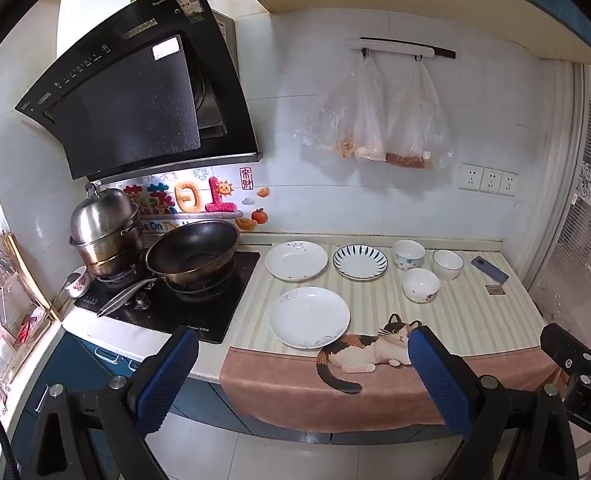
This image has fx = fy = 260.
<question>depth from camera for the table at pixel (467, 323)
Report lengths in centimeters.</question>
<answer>56 centimeters</answer>
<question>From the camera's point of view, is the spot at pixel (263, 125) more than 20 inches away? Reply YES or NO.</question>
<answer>YES</answer>
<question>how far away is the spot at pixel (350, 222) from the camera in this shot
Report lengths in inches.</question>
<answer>35 inches</answer>
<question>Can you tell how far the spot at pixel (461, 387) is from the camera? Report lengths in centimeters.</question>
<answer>6 centimeters</answer>
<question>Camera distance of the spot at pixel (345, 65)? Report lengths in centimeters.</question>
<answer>59 centimeters</answer>
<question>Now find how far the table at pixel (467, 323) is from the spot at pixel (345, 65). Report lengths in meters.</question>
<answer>0.79 meters</answer>
